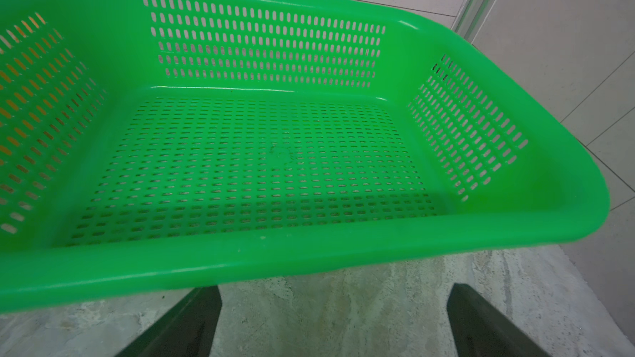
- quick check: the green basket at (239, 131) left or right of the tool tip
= left
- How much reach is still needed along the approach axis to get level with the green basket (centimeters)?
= 17.0
